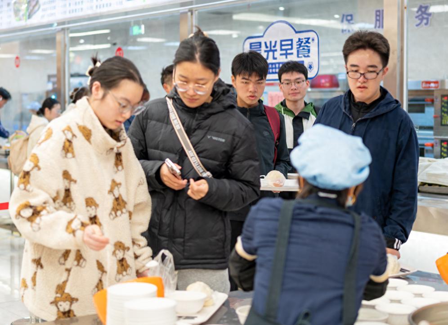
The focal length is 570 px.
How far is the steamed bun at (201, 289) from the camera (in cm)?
204.3
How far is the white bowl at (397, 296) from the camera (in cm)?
209.4
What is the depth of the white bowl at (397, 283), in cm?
227.0
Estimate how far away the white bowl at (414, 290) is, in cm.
219.1
